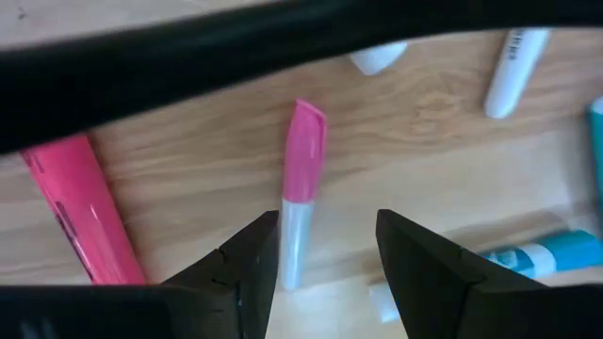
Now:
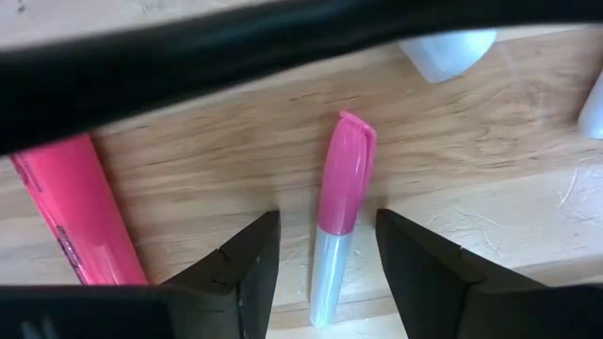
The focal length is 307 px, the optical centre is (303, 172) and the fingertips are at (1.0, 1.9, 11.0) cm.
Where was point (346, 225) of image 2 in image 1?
[306, 195]
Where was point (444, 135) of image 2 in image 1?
[383, 118]
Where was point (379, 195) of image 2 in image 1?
[334, 170]
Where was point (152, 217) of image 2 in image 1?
[138, 197]
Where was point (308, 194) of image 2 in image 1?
[273, 171]
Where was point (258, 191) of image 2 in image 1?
[230, 170]
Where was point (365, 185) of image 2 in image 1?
[321, 162]
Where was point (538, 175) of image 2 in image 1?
[461, 150]
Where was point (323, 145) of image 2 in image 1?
[284, 128]
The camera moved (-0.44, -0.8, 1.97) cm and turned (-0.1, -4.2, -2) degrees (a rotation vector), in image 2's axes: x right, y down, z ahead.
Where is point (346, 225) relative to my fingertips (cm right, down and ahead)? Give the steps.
In image 1: (306, 195)
Lens distortion: small
Corrected for the turn = (306, 195) rotated by (0.1, 4.2, 2) degrees = (328, 195)
Shift in y = 195 − 225 = -30 px
Pixels from centre = 195 − 172 = 23 px
Depth = (focal length × move down − pixels from centre × move ahead) ÷ shift = (307 × (-0.8) − 23 × 1.97) ÷ (-30) = (-245.6 − 45.31) ÷ (-30) = -290.91 ÷ (-30) = 9.7 cm
Right of the camera = (x − centre x) × depth ÷ focal length = (346 − 303) × 9.7 ÷ 307 = 1.4 cm
Down from the camera = (y − centre y) × depth ÷ focal length = (225 − 172) × 9.7 ÷ 307 = 1.7 cm
Offset = (right, down, depth) − fingertips = (1.4, 1.7, 9.7) − (1.0, 1.9, 11.0) = (0.4, -0.2, -1.3) cm
Between the fingers? yes
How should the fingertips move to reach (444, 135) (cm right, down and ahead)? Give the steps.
In image 1: (383, 118)
Lens distortion: small
Corrected for the turn = (383, 118) rotated by (0.1, 4.2, 2) degrees = (409, 120)
Shift in x = 409 − 444 = -35 px
Pixels from centre = 409 − 303 = 106 px
Depth = (focal length × move right − pixels from centre × move ahead) ÷ shift = (307 × (-0.44) − 106 × 1.97) ÷ (-35) = (-135.08 − 208.82) ÷ (-35) = -343.9 ÷ (-35) = 9.8 cm
Right of the camera = (x − centre x) × depth ÷ focal length = (444 − 303) × 9.8 ÷ 307 = 4.5 cm
Down from the camera = (y − centre y) × depth ÷ focal length = (135 − 172) × 9.8 ÷ 307 = -1.2 cm
Offset = (right, down, depth) − fingertips = (4.5, -1.2, 9.8) − (1.0, 1.9, 11.0) = (3.5, -3.1, -1.2) cm
Between the fingers? no
